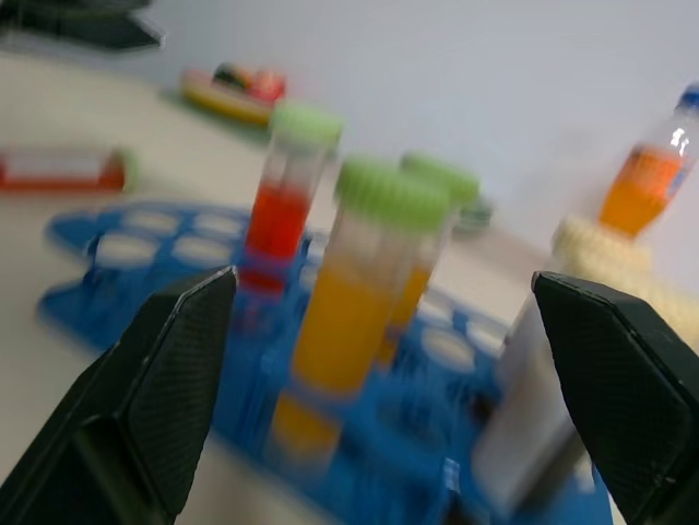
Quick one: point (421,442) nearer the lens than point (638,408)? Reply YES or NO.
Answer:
NO.
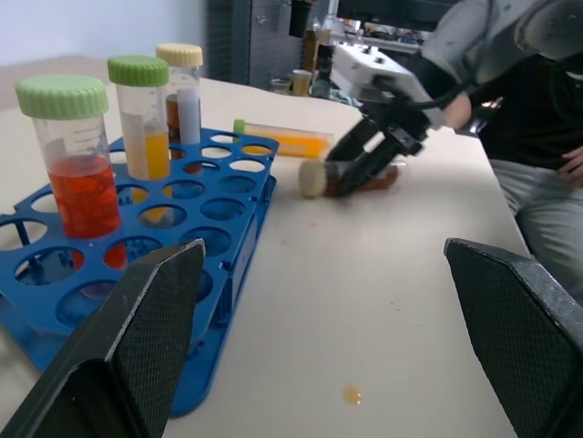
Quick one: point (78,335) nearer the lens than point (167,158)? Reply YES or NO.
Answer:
YES.
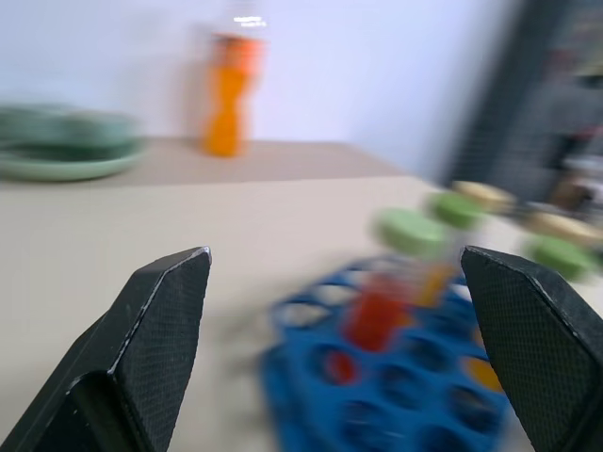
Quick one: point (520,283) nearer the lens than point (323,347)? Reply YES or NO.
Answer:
YES.
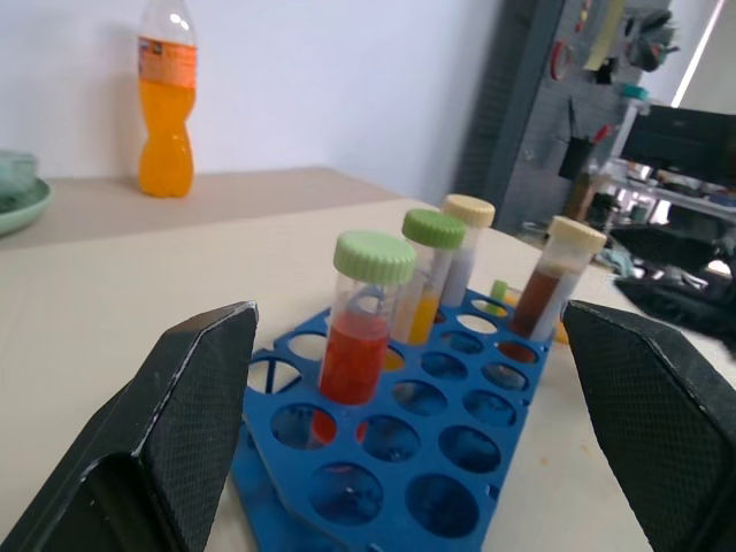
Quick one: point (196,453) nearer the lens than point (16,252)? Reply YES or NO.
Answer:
YES.
